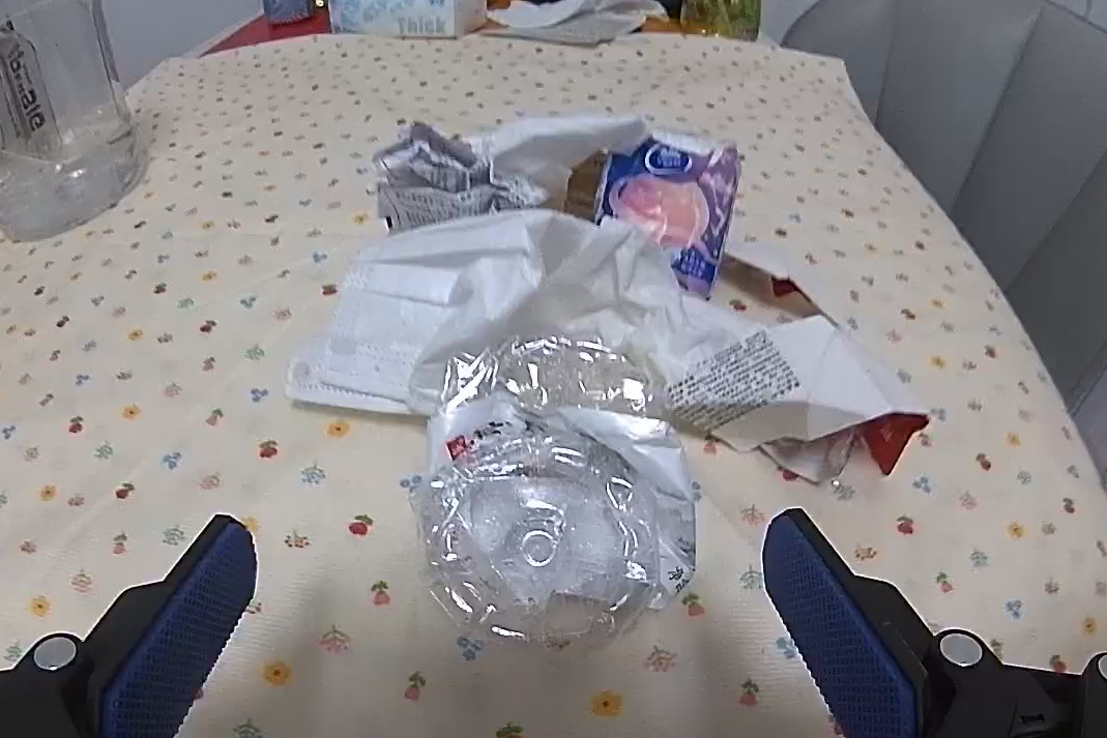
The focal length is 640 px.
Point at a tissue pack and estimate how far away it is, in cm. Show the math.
Position in the image: (675, 184)
Edges: (598, 190), (728, 224)
Size in the image = sqrt((728 - 598)^2 + (224 - 190)^2) = 134 px
Physical size: about 5.6 cm
Depth = focal length * physical size / size in the image = 640 * 5.6 / 134 = 26.7 cm
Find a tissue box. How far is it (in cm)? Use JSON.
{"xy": [394, 2], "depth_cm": 53.3}
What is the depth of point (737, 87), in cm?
46.7
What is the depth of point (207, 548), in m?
0.095
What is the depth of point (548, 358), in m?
0.181
